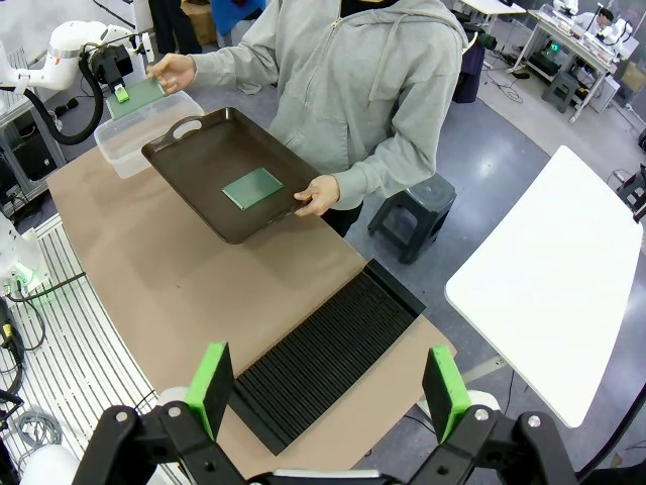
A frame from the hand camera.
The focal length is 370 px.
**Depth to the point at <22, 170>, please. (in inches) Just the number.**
58.8

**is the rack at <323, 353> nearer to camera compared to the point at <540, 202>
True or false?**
true

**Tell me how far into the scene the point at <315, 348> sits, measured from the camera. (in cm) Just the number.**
78.0

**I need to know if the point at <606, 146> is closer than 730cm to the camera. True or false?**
true

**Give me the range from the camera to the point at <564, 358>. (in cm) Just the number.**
85.8

